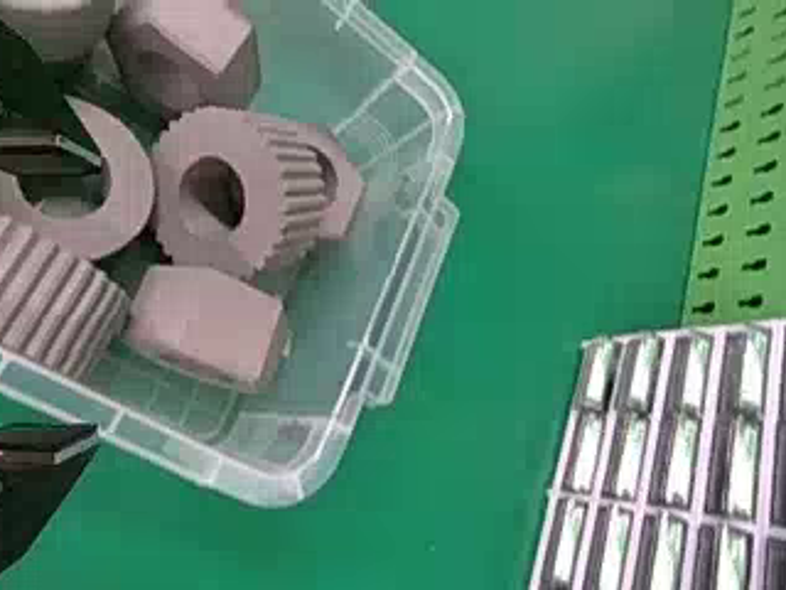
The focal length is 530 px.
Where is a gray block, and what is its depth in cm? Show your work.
Location: (182, 43)
Opposite edges: (116, 57), (256, 57)
Size in pixels = 256 - 116 = 140 px
True size ≈ 9.0 cm
Depth = focal length · true size / size in pixels = 530 · 9.0 / 140 = 34.1 cm
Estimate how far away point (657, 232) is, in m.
0.663
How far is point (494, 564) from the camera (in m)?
0.465
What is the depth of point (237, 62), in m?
0.332
